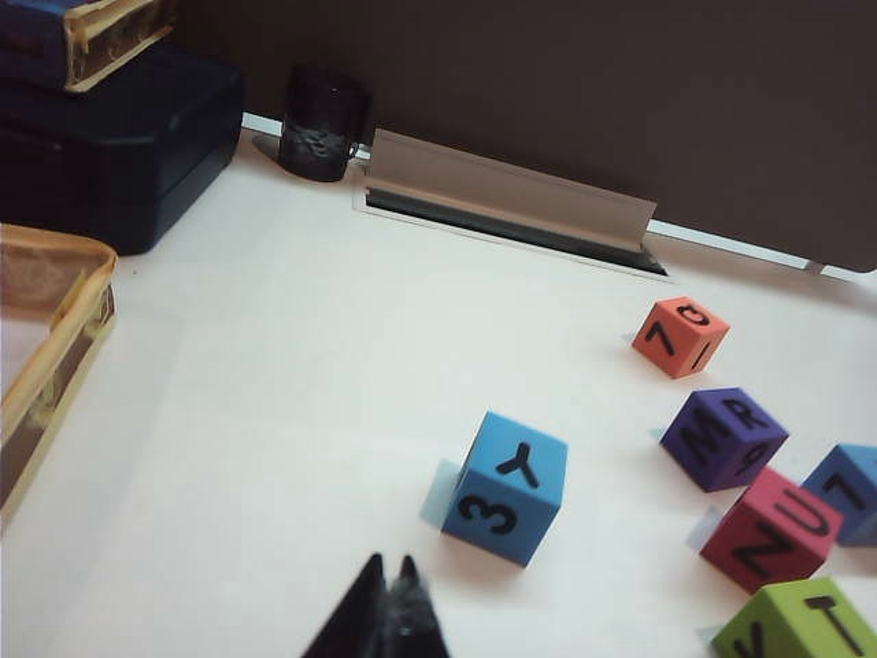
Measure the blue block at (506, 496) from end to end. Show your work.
Real size ≈ 6.9 cm
Endpoints: (485, 547), (535, 430)
Apparent size = √((535 − 485)² + (547 − 430)²) = 127 px
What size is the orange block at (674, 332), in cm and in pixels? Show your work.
Real size ≈ 6.8 cm
Endpoints: (649, 316), (710, 357)
Apparent size = √((710 − 649)² + (357 − 316)²) = 73 px
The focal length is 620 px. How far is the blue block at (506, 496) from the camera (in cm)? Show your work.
Depth = focal length × real size / apparent size = 620 × 6.9 / 127 = 33.7 cm
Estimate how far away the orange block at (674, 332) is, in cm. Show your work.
Depth = focal length × real size / apparent size = 620 × 6.8 / 73 = 57.8 cm
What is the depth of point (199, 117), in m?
0.51
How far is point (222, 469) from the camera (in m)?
0.33
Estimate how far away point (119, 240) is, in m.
0.44
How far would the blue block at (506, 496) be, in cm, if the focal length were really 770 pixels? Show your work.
Depth = focal length × real size / apparent size = 770 × 6.9 / 127 = 41.8 cm
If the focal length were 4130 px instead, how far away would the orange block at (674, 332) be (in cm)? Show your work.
Depth = focal length × real size / apparent size = 4130 × 6.8 / 73 = 384.7 cm
